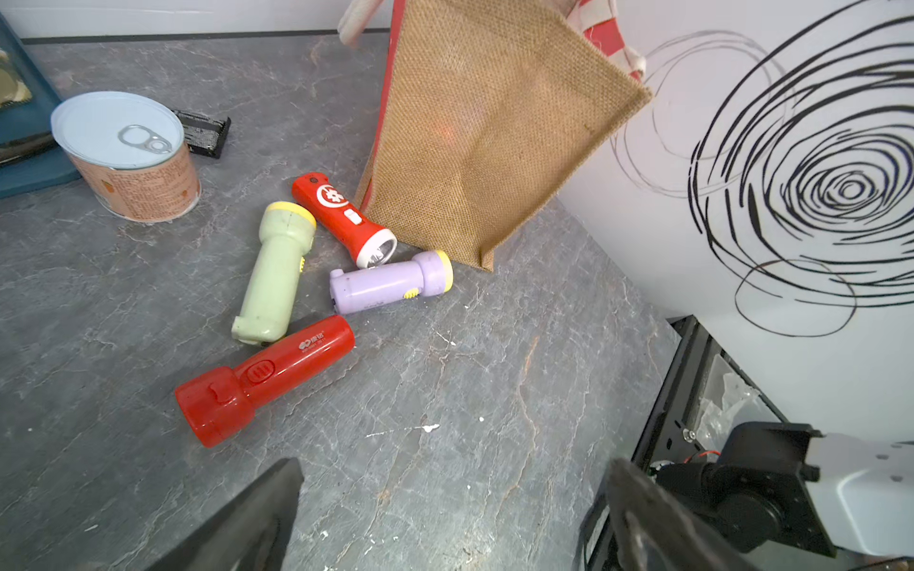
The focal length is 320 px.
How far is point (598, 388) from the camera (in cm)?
40.2
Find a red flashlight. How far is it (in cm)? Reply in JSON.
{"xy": [220, 399], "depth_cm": 21.2}
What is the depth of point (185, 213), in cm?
29.8
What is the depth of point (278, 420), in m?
0.257
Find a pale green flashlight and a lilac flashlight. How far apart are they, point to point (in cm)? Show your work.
Pale green flashlight: at (287, 224), depth ≈ 28.6 cm
Lilac flashlight: at (369, 288), depth ≈ 30.2 cm
Difference across the image ≈ 8.8 cm
Depth difference = 30.2 - 28.6 = 1.6 cm
Total distance = √(difference across the image² + depth difference²) = √(8.8² + 1.6²) = 8.9 cm
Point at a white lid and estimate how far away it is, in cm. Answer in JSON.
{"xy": [119, 129], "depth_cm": 24.8}
